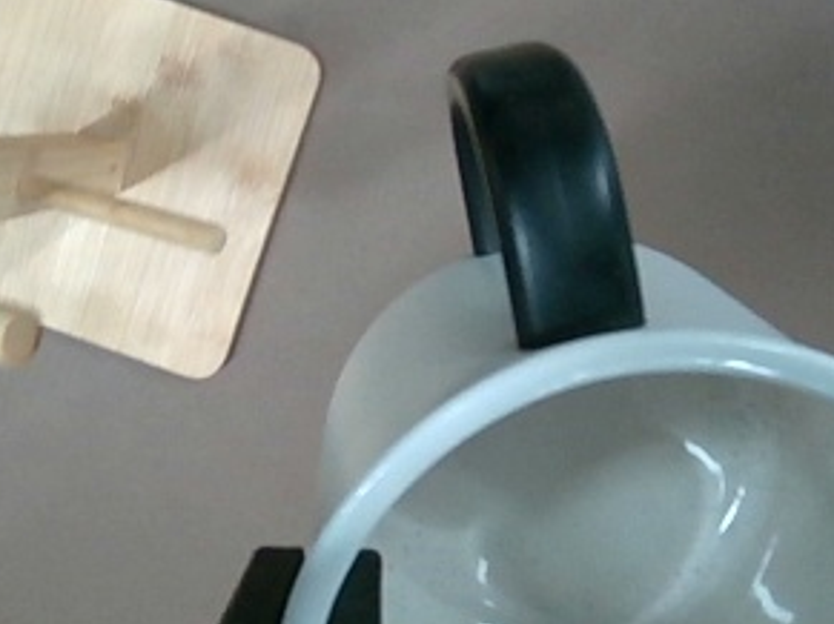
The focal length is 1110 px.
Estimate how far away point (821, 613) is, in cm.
19.0
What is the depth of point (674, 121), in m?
0.500
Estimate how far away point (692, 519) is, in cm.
21.8
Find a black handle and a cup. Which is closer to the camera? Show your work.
Black handle: at (534, 158), depth ≈ 14.1 cm
Cup: at (631, 502), depth ≈ 22.1 cm
Depths: 14.1 < 22.1
Closer: black handle
